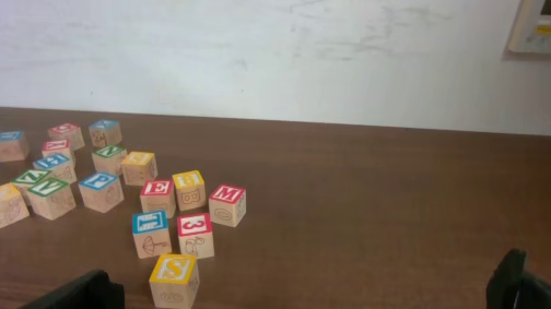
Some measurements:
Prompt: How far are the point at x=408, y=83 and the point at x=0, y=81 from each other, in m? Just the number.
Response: 0.696

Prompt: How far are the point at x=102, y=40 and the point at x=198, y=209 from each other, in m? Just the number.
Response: 0.357

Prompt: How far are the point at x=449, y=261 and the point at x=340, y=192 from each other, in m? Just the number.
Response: 0.147

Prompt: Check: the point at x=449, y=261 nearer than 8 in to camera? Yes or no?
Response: no

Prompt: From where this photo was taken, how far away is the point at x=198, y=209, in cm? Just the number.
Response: 40.5

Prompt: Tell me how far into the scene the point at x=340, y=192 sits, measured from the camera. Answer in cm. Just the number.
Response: 44.0

